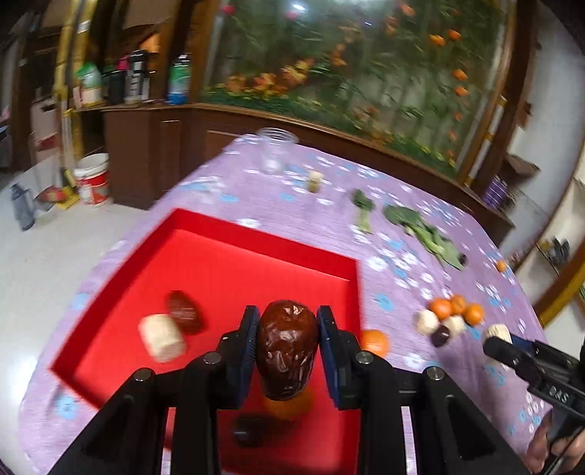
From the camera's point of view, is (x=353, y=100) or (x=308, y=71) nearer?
(x=308, y=71)

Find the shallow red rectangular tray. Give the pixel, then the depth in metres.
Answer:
(220, 222), 0.271 metres

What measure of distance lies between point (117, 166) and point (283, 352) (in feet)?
5.643

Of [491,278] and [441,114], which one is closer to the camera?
[491,278]

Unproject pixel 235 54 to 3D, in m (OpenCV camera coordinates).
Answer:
(-0.323, -1.077, 1.052)

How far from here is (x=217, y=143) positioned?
4.244 feet

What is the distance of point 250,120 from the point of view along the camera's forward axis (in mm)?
1211

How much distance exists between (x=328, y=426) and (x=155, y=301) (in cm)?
19.3

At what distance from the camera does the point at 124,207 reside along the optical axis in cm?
138.7

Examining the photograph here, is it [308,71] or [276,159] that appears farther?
[308,71]

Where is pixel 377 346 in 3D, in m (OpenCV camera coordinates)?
(0.079, 0.100, 0.192)

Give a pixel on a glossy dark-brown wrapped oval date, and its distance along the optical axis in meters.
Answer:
(286, 348), 0.092 meters

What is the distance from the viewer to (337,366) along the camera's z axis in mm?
73

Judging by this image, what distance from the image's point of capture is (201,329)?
184 mm

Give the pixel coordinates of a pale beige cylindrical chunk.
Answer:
[161, 337]

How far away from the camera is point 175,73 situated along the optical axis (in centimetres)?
100.0

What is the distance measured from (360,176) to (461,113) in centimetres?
122.3

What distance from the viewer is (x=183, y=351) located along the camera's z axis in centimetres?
16.3

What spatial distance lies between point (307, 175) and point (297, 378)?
48.3cm

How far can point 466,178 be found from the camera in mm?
1285
